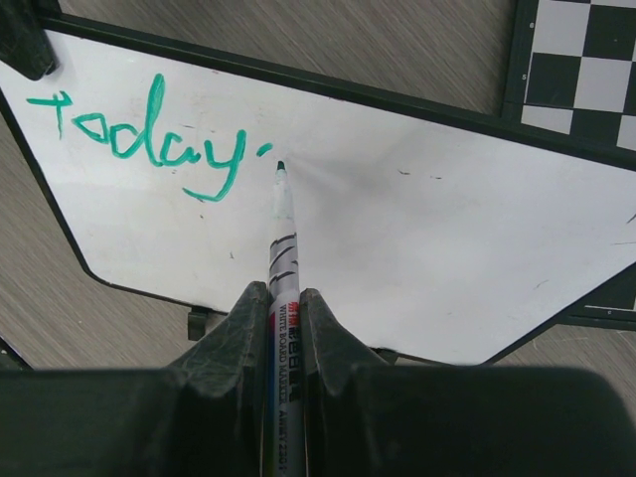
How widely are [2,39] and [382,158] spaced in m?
0.146

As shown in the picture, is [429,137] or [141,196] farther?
[141,196]

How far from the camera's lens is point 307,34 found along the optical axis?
322mm

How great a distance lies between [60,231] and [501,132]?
0.320 meters

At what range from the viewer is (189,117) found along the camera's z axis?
0.170 metres

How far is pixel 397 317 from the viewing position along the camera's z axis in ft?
0.902

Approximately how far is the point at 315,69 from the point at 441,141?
0.633 feet

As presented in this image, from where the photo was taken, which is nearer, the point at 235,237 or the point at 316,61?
the point at 235,237

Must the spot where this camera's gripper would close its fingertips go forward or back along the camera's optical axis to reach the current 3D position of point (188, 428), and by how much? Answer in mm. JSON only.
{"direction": "back", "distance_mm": 103}

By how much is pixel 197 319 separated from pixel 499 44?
1.004 ft

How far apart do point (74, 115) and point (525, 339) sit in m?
0.271

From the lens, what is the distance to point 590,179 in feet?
0.540

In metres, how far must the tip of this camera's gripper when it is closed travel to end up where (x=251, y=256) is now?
0.103

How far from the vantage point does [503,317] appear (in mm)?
249

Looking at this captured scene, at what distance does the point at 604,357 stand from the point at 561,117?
19.9 centimetres

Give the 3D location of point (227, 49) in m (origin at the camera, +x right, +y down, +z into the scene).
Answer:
(-0.069, -0.142, 0.320)

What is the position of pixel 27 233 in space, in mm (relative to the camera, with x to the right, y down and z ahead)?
(-230, -4, 325)

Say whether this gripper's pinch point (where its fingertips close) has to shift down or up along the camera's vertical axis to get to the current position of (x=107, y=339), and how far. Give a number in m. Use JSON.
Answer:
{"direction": "down", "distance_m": 0.062}

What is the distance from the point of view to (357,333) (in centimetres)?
29.9

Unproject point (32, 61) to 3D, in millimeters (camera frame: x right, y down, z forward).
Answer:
(-106, -66, 153)

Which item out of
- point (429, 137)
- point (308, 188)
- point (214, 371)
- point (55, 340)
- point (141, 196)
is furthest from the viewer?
point (55, 340)

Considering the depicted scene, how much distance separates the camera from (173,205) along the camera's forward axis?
21.8cm

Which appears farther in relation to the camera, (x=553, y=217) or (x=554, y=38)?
(x=554, y=38)

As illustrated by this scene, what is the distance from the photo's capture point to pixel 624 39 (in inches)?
12.40

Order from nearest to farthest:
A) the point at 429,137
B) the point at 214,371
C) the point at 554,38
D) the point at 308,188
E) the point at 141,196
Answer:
the point at 214,371, the point at 429,137, the point at 308,188, the point at 141,196, the point at 554,38

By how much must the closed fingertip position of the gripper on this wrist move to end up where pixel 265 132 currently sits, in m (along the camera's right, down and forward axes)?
(-0.009, -0.062, 0.022)

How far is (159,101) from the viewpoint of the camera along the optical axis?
0.545ft
